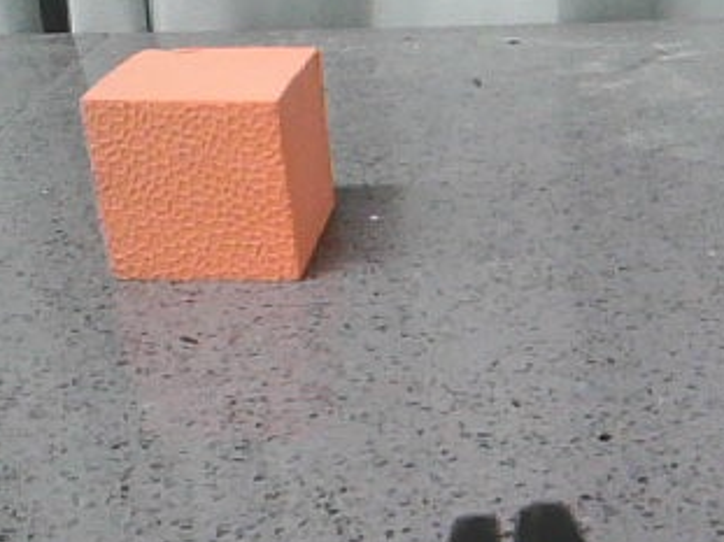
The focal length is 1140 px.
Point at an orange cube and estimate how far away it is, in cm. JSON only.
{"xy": [208, 163], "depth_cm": 34.5}
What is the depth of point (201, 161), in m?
0.344
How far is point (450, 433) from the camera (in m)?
0.283
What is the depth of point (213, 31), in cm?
64.7
